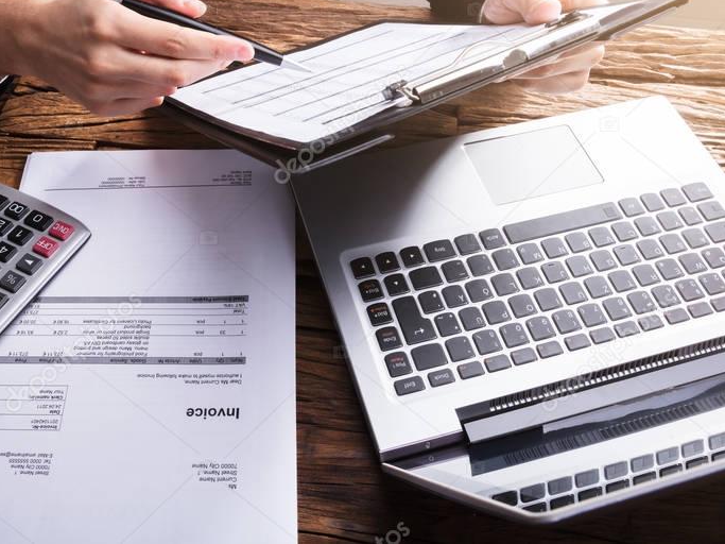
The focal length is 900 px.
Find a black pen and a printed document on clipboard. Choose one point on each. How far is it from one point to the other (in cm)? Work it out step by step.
Black pen: at (200, 26), depth ≈ 65.0 cm
Printed document on clipboard: at (391, 73), depth ≈ 60.2 cm
Offset in the image plane ≈ 13.9 cm
Depth offset = 65.0 − 60.2 = 4.8 cm
Total distance = √(offset in the image plane² + depth offset²) = √(13.9² + 4.8²) = 14.7 cm
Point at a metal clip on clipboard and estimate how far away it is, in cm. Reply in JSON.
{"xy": [496, 61], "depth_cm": 56.5}
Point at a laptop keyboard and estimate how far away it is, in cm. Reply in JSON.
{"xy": [555, 287], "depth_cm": 58.8}
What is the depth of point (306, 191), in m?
0.654
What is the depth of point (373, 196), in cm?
65.0
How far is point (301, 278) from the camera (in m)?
0.635
